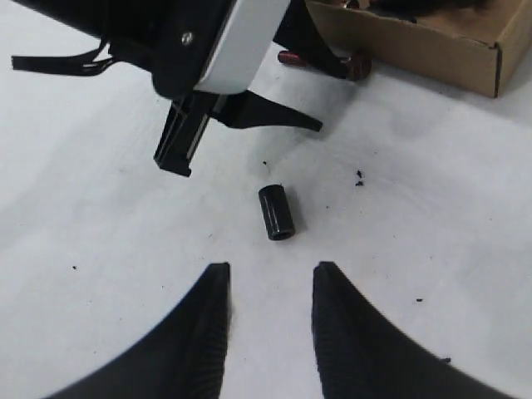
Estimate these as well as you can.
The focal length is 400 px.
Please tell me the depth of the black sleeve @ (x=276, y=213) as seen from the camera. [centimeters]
26.5 cm
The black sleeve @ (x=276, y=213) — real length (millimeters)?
38 mm
